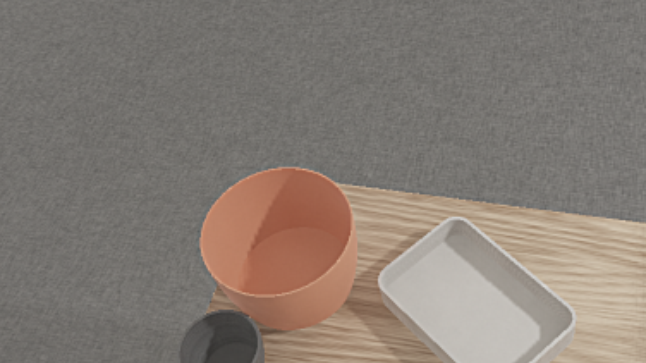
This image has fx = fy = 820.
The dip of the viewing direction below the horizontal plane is 51°.
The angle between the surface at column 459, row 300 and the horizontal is 0°.
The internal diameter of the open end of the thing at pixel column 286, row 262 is 0.201 m.
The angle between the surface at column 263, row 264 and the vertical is 90°.
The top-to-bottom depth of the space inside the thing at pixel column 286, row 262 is 0.121 m.
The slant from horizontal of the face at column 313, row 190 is 86°.
